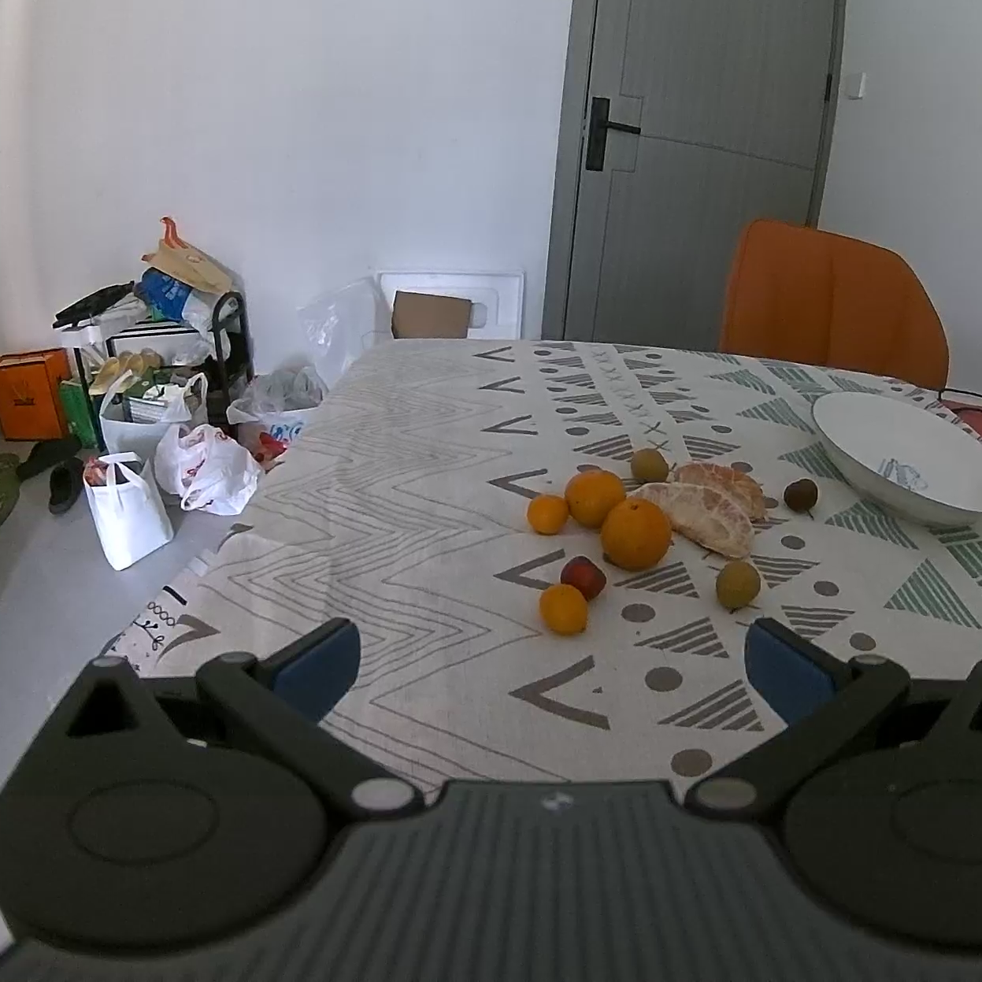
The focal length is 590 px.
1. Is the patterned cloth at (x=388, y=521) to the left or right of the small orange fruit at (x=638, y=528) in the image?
Left
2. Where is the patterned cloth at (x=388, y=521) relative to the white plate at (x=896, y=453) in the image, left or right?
Left
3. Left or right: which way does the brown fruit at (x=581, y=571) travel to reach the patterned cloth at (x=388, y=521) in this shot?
Left
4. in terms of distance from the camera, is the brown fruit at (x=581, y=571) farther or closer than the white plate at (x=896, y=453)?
Closer
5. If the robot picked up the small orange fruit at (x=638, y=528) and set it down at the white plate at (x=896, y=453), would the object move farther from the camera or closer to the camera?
Farther
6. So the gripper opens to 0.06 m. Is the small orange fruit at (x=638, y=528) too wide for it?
No
